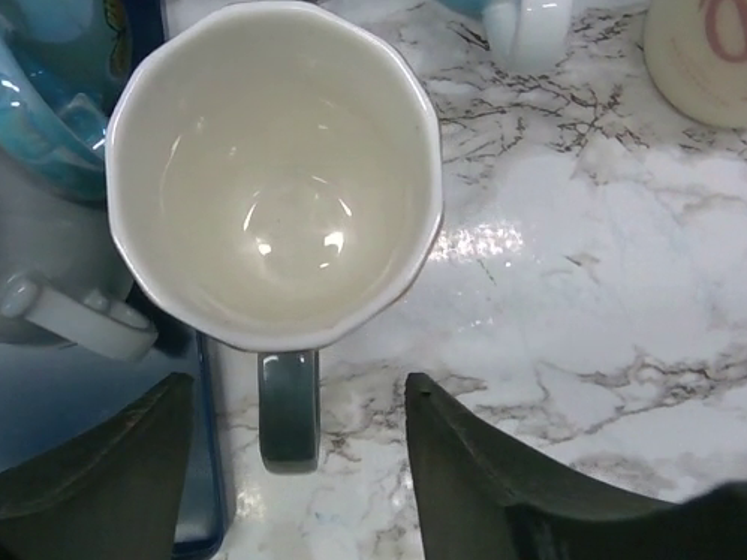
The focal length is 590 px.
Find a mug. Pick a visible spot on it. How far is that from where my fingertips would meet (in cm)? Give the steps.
Where the fingertips would meet: pixel (297, 389), depth ≈ 14.9 cm
Mug: pixel (276, 199), depth ≈ 16.5 cm
Forward = object depth - fingertip depth = 16.5 - 14.9 = 1.6 cm
Right of the fingertips ≈ -0.7 cm
Down from the fingertips ≈ -5.1 cm
Straight-line distance = sqrt(forward^2 + right^2 + down^2) = sqrt(1.6^2 + (-0.7)^2 + (-5.1)^2) = 5.4 cm
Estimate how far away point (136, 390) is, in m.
0.25
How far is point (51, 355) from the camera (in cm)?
25.3
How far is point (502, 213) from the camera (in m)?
0.25
